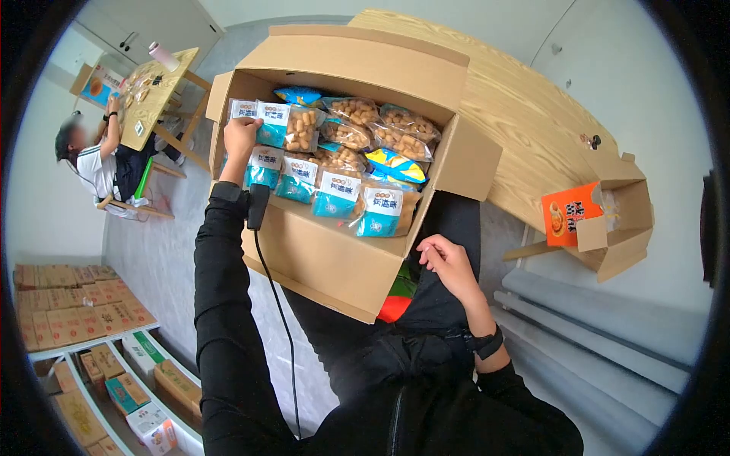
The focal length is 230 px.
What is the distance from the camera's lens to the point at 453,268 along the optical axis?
312 mm

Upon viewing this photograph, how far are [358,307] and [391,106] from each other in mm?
392

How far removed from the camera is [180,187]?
1.375m

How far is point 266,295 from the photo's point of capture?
120.9cm

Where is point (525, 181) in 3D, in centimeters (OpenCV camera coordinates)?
(43.3, -13.1, 50.4)

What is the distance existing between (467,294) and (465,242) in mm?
139

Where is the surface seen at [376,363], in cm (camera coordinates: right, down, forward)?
(2.1, 21.9, 34.1)

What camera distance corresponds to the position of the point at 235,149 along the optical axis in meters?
0.299

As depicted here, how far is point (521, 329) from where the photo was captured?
0.682m

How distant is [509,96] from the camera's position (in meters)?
0.506

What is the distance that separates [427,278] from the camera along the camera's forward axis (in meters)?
0.460

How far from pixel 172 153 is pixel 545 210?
2252mm

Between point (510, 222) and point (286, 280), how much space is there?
1.214 m

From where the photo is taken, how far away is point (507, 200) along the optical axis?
513 mm

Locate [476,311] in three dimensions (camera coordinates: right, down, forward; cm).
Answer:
(16.7, 11.9, 30.1)

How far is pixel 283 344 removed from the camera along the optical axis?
4.030 feet
